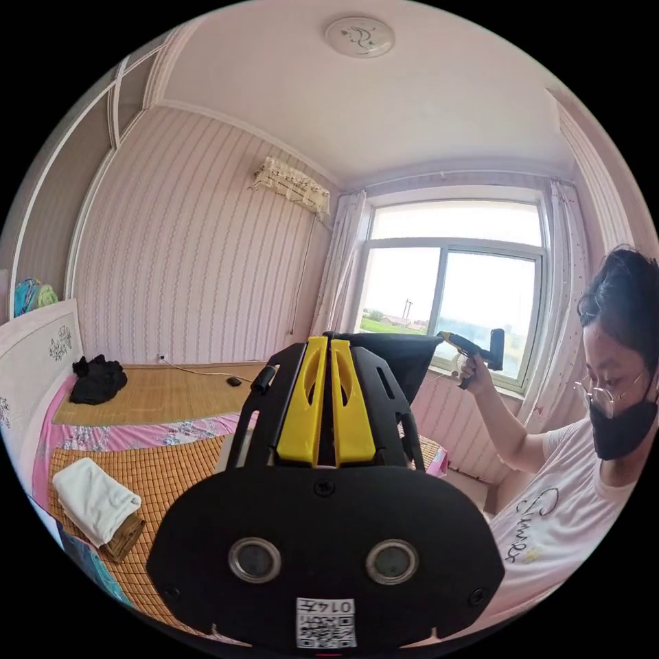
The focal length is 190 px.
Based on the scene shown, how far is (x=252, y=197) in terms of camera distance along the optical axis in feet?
5.45

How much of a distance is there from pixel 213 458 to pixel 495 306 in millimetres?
2385

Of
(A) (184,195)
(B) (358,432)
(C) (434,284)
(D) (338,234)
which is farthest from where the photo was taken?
(D) (338,234)

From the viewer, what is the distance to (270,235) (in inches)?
77.69

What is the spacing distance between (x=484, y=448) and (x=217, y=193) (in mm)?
3513

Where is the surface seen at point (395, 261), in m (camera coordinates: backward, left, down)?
(-2.260, -0.816, -0.941)

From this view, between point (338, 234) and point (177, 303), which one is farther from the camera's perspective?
point (338, 234)

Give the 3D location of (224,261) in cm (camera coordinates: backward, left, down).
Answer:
(-171.5, 110.0, -76.2)

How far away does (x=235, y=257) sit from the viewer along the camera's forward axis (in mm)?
1780

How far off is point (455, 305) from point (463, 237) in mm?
759

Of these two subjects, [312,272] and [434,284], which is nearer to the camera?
[434,284]

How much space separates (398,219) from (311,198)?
1157mm

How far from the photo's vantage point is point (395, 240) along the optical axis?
86.67 inches

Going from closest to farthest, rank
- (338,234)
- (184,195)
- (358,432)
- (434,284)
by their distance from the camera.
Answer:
(358,432) → (184,195) → (434,284) → (338,234)

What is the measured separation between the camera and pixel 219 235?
1.59m

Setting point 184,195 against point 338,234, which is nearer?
point 184,195

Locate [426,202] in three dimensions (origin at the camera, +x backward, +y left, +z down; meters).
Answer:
(-1.857, -1.168, -1.633)

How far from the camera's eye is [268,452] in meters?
0.06

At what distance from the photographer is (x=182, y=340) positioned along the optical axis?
1.60 metres

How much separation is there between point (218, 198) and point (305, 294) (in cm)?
160.7

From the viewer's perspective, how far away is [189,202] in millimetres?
1250

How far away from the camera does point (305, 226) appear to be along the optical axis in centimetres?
223.7

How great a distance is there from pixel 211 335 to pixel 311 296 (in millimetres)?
1422
